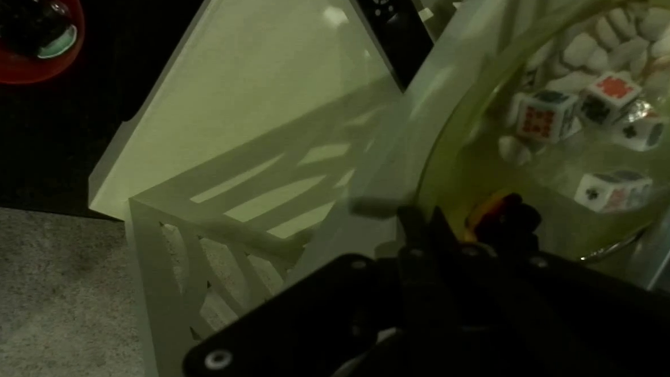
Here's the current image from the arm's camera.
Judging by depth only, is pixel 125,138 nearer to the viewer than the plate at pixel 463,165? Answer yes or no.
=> No.
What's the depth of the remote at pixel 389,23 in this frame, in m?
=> 0.453 meters.
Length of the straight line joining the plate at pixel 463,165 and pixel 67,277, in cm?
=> 103.9 centimeters.
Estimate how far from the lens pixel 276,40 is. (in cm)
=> 43.8 centimeters.
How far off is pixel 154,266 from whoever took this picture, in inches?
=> 13.3 inches.
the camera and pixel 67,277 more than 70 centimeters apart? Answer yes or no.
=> Yes.
